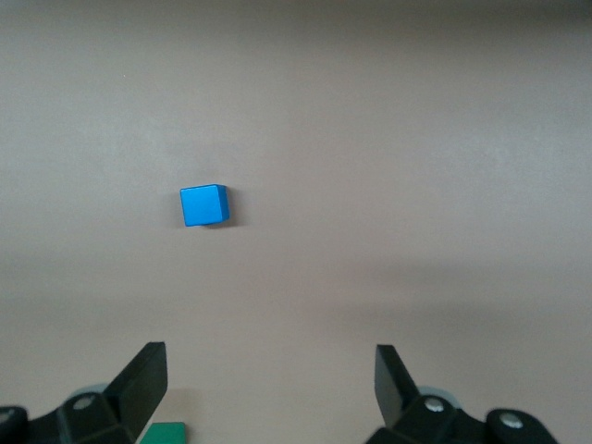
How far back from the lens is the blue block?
45.3 centimetres
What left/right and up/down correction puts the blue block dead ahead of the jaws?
Left: 10.7 centimetres; up: 5.0 centimetres
